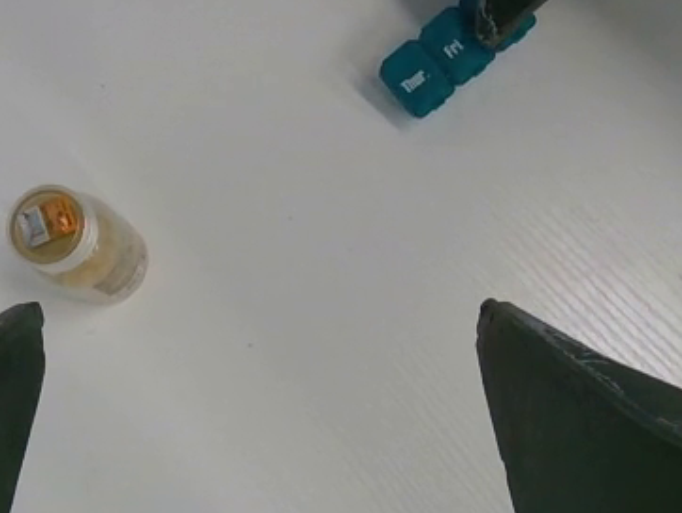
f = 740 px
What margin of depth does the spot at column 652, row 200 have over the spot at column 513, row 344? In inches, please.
11.7 inches
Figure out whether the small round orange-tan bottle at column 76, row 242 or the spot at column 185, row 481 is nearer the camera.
the small round orange-tan bottle at column 76, row 242
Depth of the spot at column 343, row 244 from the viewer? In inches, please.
16.7 inches
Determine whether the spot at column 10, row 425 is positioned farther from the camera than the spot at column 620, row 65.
nope
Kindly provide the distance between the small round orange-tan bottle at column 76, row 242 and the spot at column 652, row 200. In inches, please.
12.3 inches
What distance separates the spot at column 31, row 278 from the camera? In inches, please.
16.5 inches
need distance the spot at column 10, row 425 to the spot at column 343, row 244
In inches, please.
12.0 inches
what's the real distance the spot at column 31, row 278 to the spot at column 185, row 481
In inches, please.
5.8 inches
